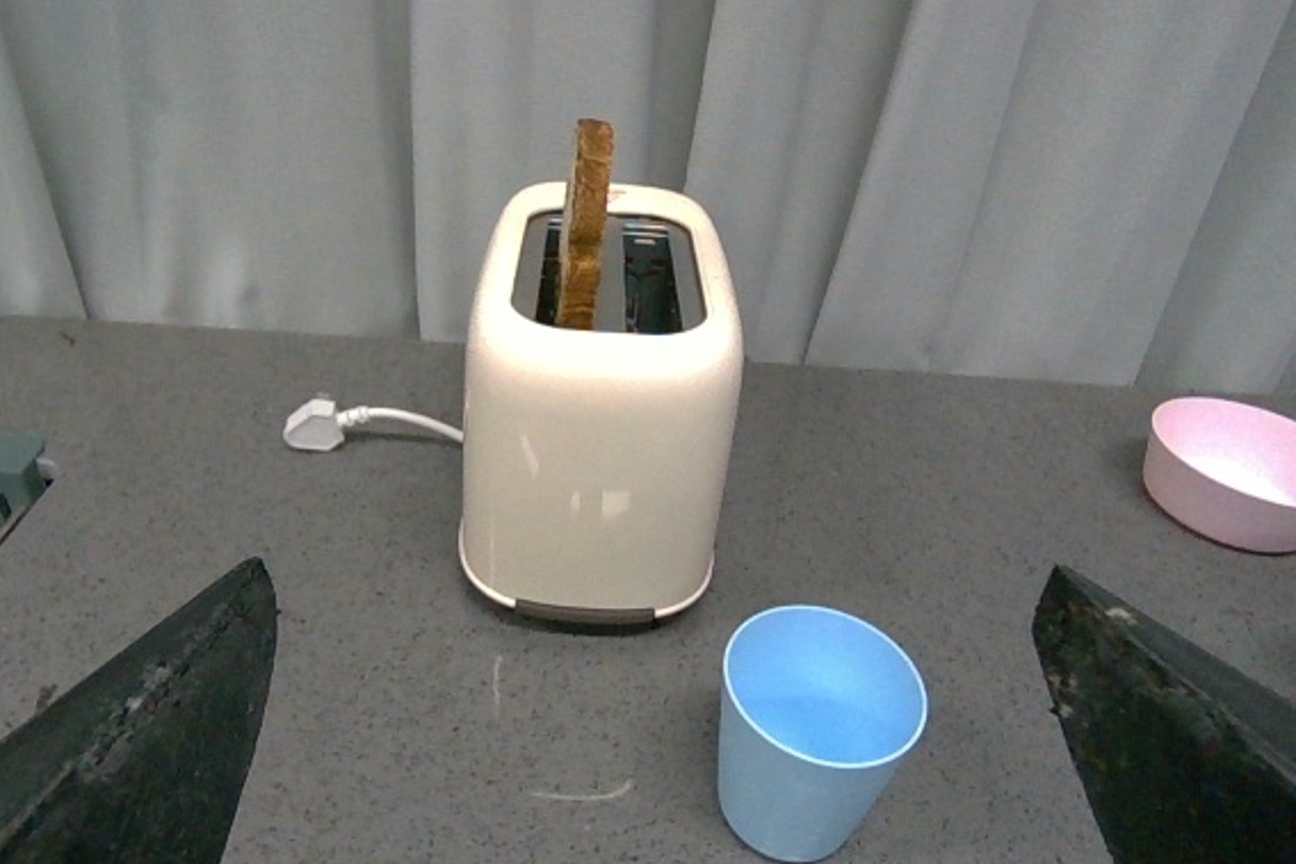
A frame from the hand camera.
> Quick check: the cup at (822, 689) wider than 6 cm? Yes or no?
yes
